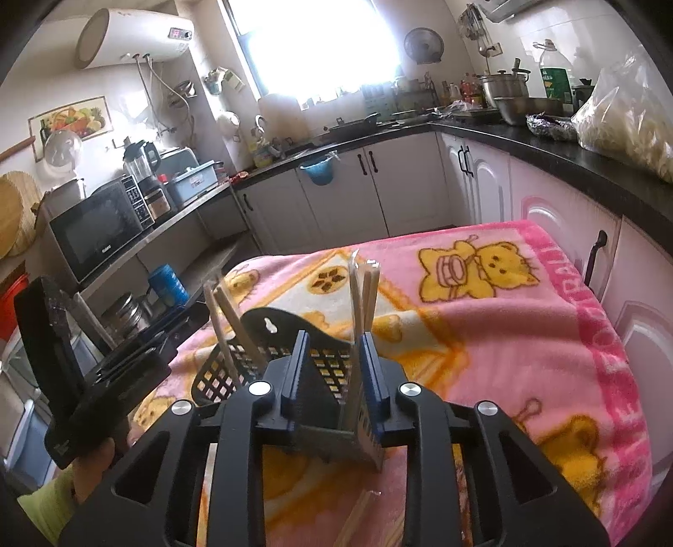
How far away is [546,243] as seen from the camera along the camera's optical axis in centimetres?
37.2

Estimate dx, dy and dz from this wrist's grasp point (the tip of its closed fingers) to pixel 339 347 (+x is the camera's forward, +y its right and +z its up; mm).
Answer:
(78, 3, -22)

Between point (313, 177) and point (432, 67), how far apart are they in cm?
123.3

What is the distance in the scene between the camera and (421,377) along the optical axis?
279mm

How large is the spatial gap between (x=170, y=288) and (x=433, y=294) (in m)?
1.045

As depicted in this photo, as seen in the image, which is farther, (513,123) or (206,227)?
(206,227)

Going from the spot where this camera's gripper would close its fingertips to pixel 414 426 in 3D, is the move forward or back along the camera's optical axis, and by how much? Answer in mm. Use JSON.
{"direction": "back", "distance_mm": 65}

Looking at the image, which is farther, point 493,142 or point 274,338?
point 493,142

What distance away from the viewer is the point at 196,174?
1.255m

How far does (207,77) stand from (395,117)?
1.427 meters

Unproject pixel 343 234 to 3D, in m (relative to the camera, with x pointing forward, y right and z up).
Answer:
(1.604, 0.054, 0.261)

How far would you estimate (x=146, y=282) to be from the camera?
1.166m

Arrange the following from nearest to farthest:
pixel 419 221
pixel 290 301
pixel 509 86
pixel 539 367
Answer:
1. pixel 539 367
2. pixel 290 301
3. pixel 509 86
4. pixel 419 221

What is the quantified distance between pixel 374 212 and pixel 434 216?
14.37 inches

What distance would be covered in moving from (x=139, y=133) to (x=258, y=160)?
3.165 feet

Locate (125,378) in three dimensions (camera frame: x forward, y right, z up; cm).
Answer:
(9.9, -11.5, -5.6)

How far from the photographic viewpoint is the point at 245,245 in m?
1.607

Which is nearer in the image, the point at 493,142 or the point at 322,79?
the point at 493,142

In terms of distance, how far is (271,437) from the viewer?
0.225 ft

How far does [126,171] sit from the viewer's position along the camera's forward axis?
0.877 metres

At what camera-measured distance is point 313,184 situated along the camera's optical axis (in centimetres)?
143.6

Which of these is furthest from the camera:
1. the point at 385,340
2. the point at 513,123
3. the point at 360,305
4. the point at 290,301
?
the point at 513,123

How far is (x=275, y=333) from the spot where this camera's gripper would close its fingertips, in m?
0.108

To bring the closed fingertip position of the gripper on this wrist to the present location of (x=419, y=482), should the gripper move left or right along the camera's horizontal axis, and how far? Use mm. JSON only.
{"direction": "right", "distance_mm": 19}

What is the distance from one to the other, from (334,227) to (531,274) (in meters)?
1.325

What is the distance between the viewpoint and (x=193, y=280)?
1.237 m

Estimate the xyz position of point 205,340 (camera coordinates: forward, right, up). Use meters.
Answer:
(0.481, -0.268, -0.133)
